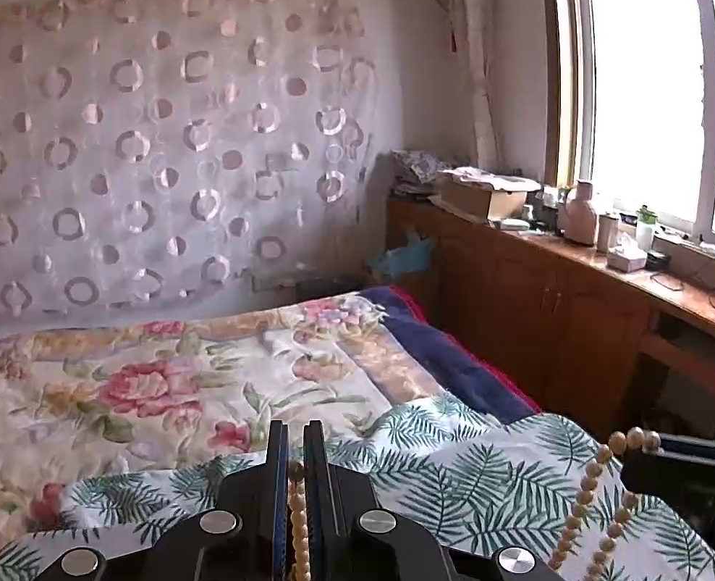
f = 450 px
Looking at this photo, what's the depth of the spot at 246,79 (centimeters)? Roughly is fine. 184 centimeters.
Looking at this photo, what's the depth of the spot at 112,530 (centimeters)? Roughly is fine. 33 centimeters.
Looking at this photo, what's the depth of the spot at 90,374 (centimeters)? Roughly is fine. 105 centimeters.
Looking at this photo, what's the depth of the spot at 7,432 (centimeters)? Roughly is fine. 73 centimeters.
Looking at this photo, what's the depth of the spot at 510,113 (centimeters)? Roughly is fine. 205 centimeters.
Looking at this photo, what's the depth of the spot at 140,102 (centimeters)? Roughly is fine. 166 centimeters.
